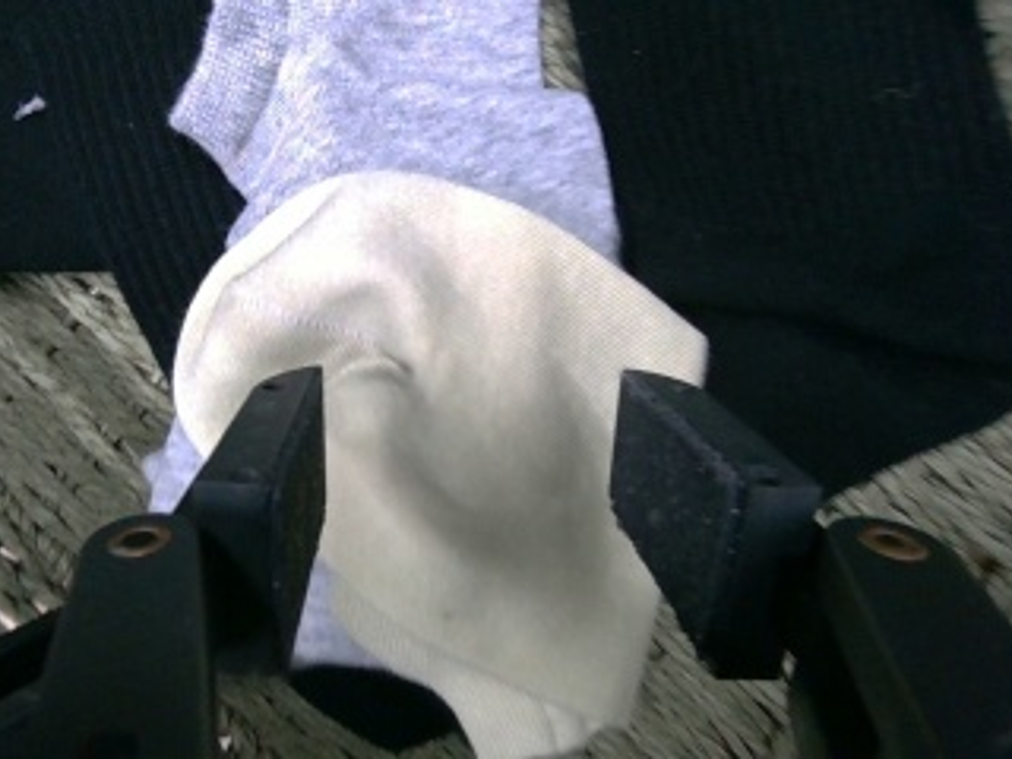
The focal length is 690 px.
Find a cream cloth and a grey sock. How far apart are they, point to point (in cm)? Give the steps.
Cream cloth: pixel (472, 327), depth: about 11.7 cm
Grey sock: pixel (393, 86), depth: about 13.1 cm
Difference across the image: about 4.9 cm
Depth difference = 13.1 - 11.7 = 1.4 cm
Straight-line distance = sqrt(difference across the image^2 + depth difference^2) = sqrt(4.9^2 + 1.4^2) = 5.1 cm
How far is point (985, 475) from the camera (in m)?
0.144
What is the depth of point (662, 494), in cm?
8.3
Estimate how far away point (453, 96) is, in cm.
13.4
